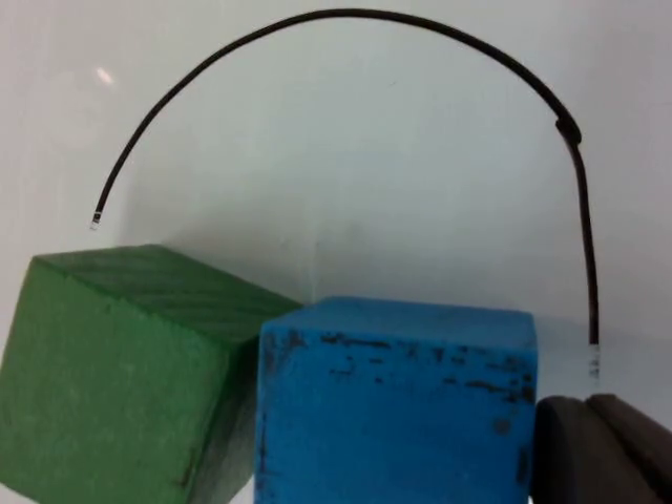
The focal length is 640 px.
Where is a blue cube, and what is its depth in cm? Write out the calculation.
Position in the image: (393, 401)
Edges: (258, 401), (534, 401)
Span in pixels = 534 - 258 = 276 px
Physical span ≈ 4.8 cm
Distance = focal length * physical span / span in pixels = 640 * 4.8 / 276 = 11.1 cm
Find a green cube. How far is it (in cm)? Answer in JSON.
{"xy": [129, 368], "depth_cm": 12.7}
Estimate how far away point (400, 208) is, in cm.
16.0
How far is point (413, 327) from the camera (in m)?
0.121
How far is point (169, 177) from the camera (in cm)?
17.7
